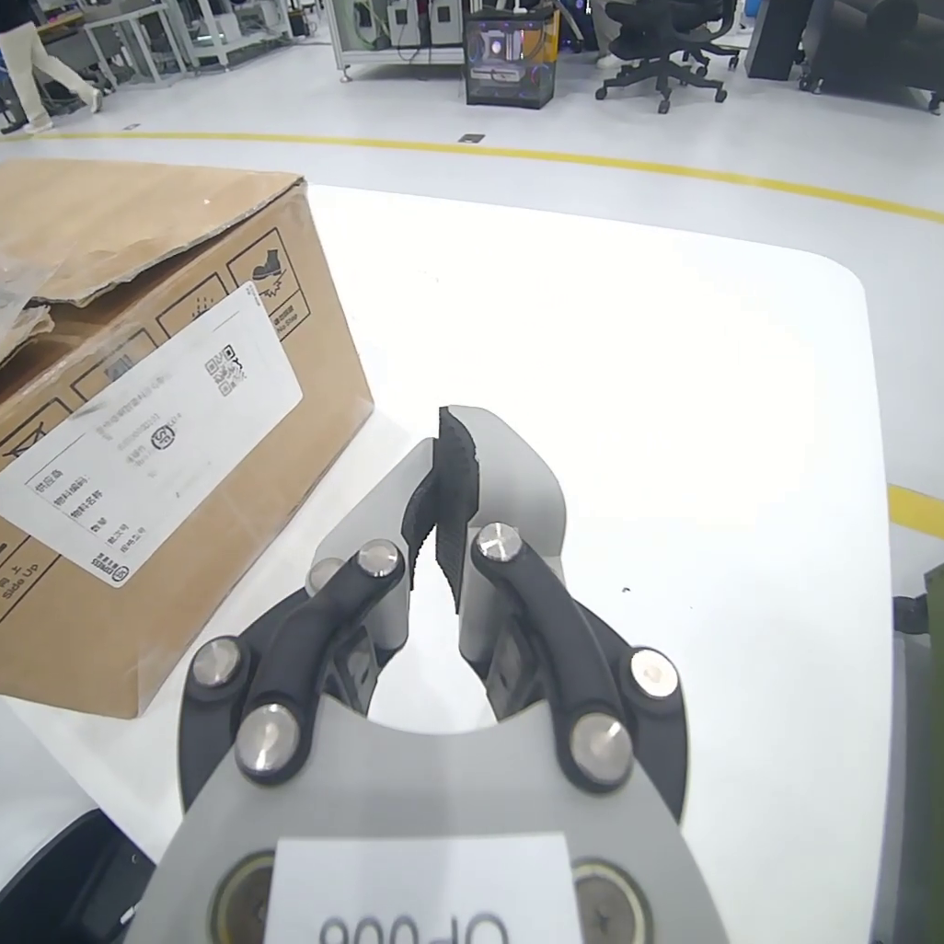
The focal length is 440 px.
Mirror this picture across its vertical midline: is the brown cardboard box seen at [160, 453] now right or left of centre? Answer: right
Which border of the image, right or left, is nearer to the brown cardboard box seen at [160, 453]? Answer: left
